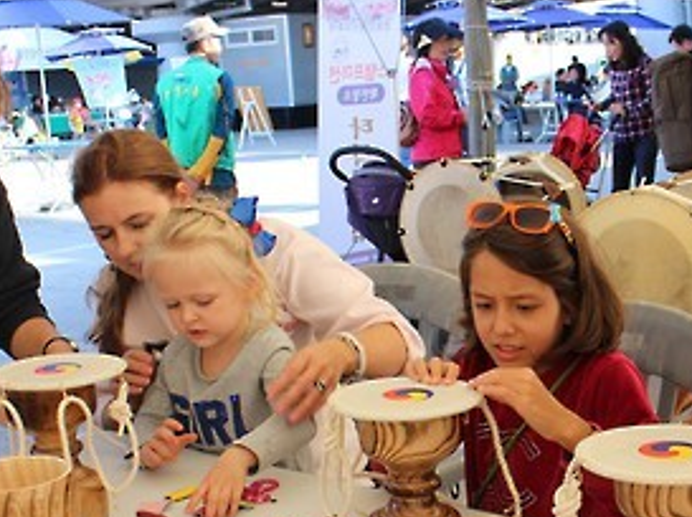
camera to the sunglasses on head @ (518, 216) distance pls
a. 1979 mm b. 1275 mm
a

